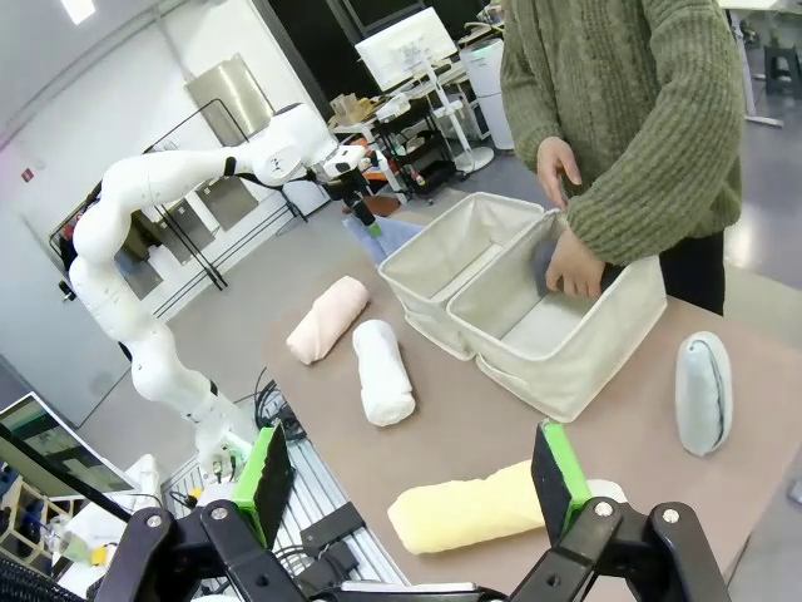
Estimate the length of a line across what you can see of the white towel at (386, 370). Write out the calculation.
True span ≈ 7.8 cm
Endpoints: (359, 377), (403, 367)
Apparent span = √((403 − 359)² + (377 − 367)²) = 45 px
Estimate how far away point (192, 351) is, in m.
3.40
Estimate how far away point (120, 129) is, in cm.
334.3
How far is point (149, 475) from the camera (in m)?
1.11
